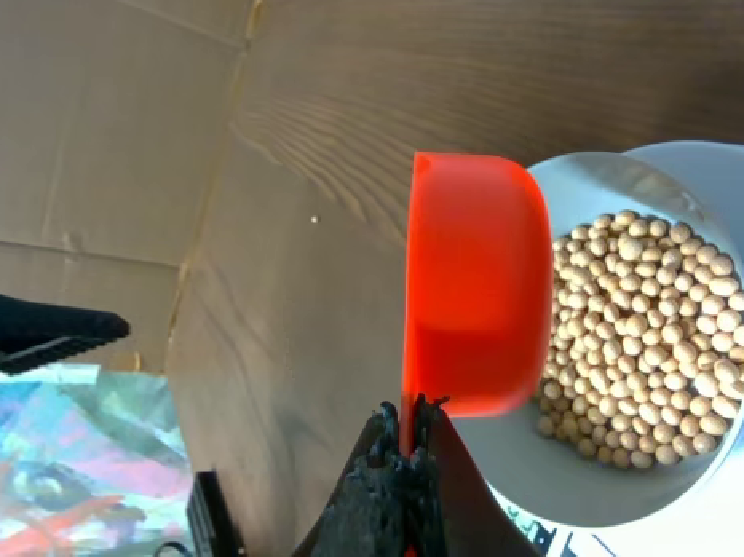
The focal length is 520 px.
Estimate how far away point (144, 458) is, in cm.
100.7
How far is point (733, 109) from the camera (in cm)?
21.3
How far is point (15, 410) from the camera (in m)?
0.859
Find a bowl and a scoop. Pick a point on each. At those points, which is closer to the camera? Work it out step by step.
Bowl: pixel (577, 492), depth ≈ 17.7 cm
Scoop: pixel (481, 264), depth ≈ 11.5 cm
Compare the depths: 11.5 < 17.7
Closer: scoop
